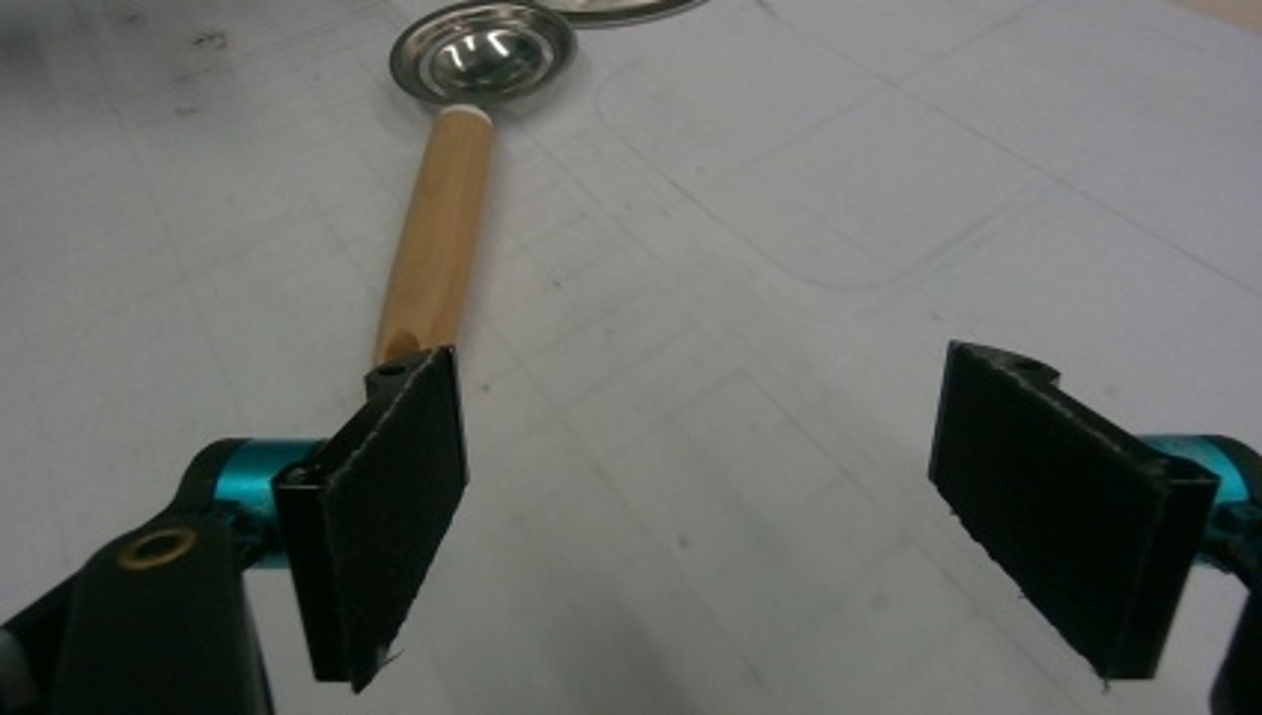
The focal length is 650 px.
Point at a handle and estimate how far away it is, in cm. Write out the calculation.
Pixel: (439, 224)
Opposite edges: (402, 230), (478, 247)
Apparent size = sqrt((478 - 402)^2 + (247 - 230)^2) = 78 px
Physical size ≈ 2.3 cm
Distance = focal length * physical size / apparent size = 650 * 2.3 / 78 = 19.2 cm
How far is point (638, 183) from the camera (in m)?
0.225
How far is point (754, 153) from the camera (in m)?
0.231
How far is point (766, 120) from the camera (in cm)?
24.1
